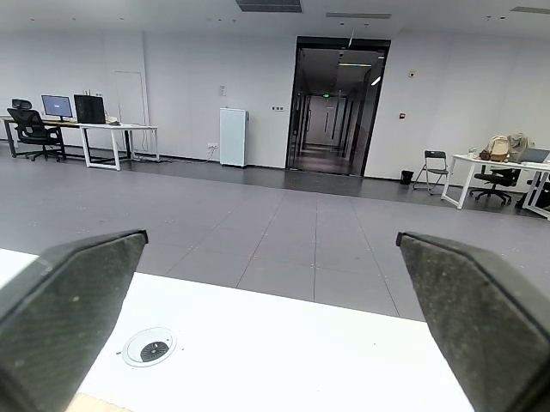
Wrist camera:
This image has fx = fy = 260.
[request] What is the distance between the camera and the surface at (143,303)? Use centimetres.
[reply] 39.2 cm
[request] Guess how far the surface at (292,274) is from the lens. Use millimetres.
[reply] 1546 mm
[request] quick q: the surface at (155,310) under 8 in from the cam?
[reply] no
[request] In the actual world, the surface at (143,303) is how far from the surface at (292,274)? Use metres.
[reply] 1.210 m
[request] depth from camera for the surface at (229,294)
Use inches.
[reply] 16.8 in
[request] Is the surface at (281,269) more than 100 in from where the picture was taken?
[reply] no
